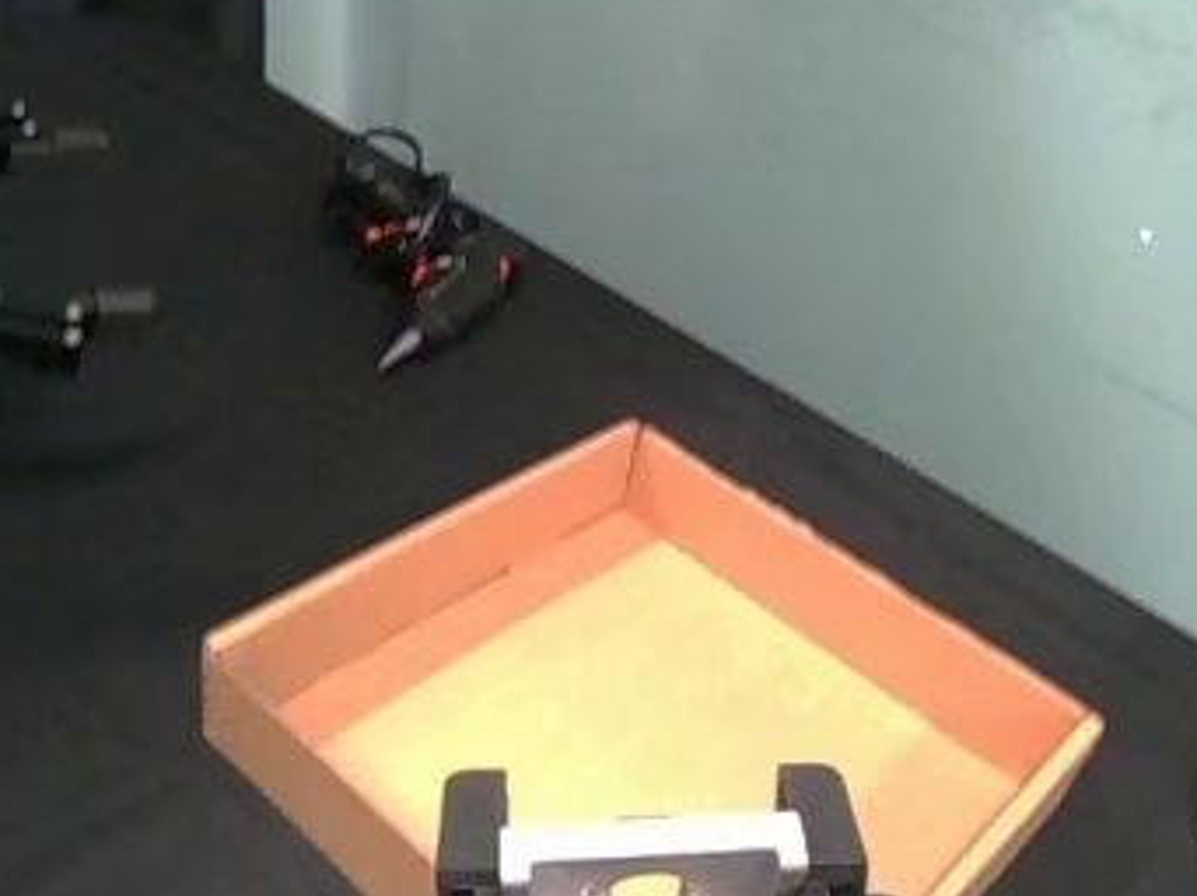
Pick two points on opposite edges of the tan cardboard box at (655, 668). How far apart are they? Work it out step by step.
Actual span ≈ 26.6 cm
Edge pixels: (204, 668), (1034, 668)
Span in pixels = 1034 - 204 = 830 px
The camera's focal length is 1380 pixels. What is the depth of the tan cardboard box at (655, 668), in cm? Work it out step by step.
Distance from the camera = focal length * actual span / span in pixels = 1380 * 26.6 / 830 = 44.2 cm
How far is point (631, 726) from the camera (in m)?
0.454
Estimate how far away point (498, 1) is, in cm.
111.0
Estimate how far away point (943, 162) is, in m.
0.862
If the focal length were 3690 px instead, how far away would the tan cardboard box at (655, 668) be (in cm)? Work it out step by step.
Distance from the camera = focal length * actual span / span in pixels = 3690 * 26.6 / 830 = 118.3 cm
